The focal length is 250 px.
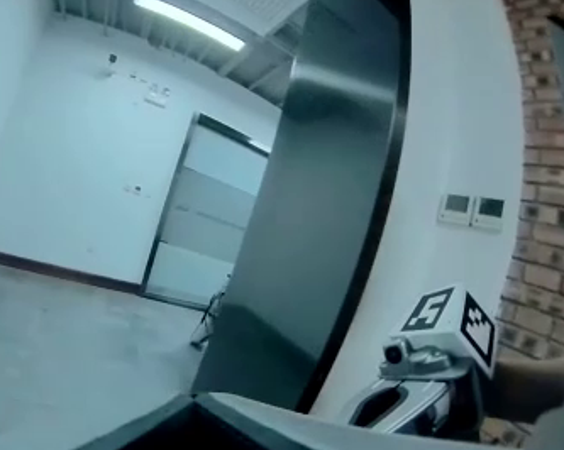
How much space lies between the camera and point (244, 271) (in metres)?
0.790

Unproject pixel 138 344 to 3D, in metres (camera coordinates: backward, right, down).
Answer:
(-1.763, -1.178, 1.010)

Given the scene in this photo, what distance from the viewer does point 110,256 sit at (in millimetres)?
2730

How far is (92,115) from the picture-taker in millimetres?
2531

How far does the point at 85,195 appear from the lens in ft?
8.259

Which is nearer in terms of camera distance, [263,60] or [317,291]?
[317,291]

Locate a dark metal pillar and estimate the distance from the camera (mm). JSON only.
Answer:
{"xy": [315, 166], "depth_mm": 694}

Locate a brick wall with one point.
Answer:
(544, 134)

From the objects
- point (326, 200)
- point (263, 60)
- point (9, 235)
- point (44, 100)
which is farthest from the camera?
point (263, 60)

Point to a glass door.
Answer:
[205,232]

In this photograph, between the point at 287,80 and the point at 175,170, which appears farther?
the point at 287,80

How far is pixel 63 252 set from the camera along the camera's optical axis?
2.352 m

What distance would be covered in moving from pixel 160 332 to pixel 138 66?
3383mm

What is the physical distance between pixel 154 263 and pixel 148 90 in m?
2.353

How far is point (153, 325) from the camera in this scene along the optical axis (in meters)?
2.287

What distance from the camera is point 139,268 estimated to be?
2.971 meters

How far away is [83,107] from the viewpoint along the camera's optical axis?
8.059ft

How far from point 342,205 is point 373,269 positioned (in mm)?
153

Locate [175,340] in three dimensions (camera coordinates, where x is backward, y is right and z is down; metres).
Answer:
(-2.152, -0.991, 1.126)

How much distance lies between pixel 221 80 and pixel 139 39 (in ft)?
4.180
